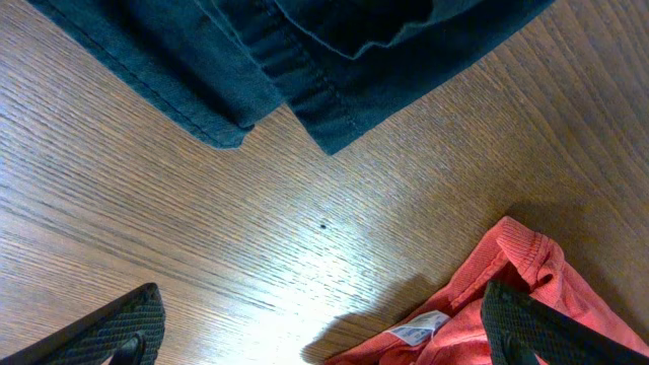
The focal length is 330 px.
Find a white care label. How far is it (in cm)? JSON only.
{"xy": [420, 329], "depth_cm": 19.7}
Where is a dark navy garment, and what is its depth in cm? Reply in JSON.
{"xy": [221, 59], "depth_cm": 8.9}
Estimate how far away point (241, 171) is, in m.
0.141
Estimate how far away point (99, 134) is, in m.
0.125
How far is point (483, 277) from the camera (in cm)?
19.0
